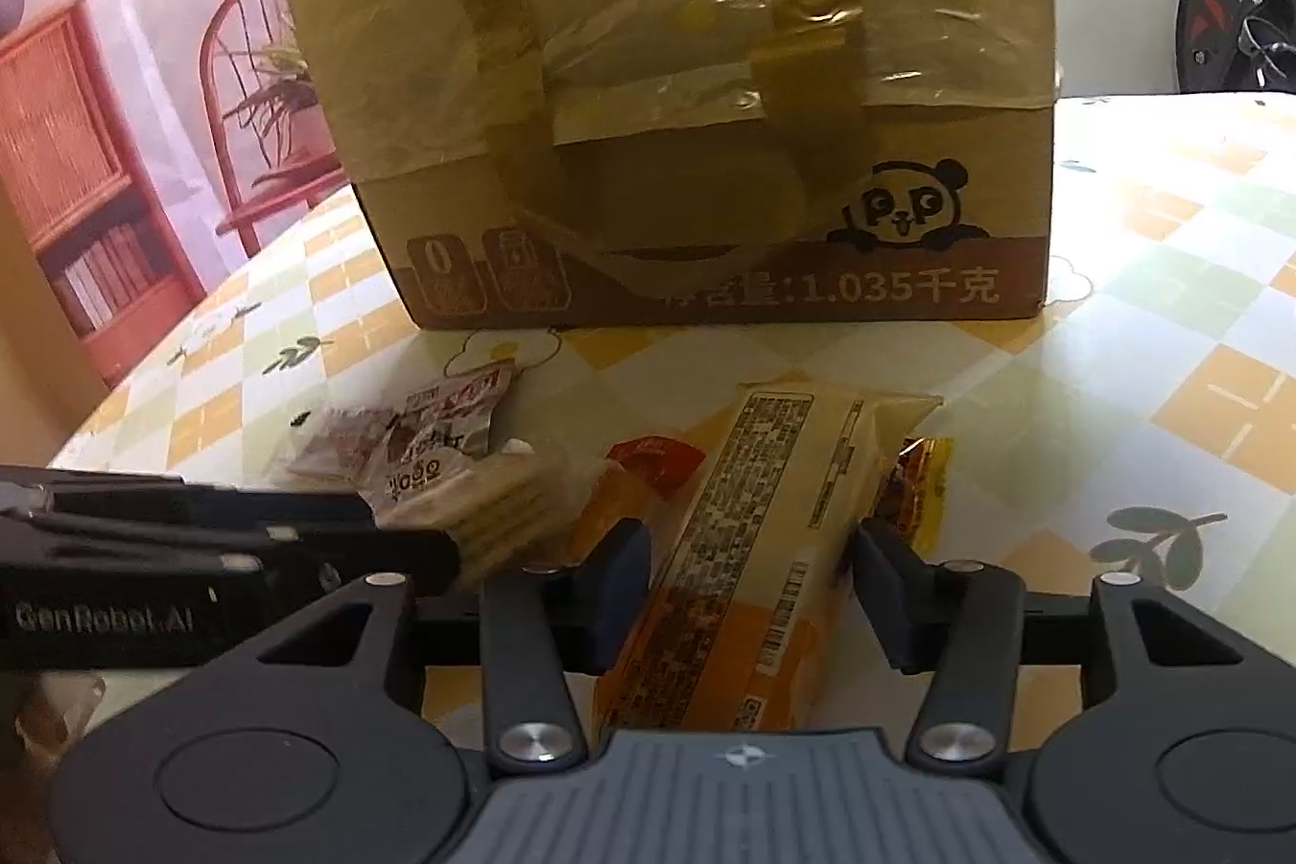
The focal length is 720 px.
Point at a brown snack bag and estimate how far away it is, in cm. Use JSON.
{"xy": [726, 652], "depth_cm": 11.5}
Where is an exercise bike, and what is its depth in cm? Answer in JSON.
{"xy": [1248, 24], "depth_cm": 73.3}
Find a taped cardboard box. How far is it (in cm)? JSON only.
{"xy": [694, 29], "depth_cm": 21.3}
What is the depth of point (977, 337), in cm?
25.0
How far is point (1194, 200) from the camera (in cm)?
30.6
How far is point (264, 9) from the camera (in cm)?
80.2
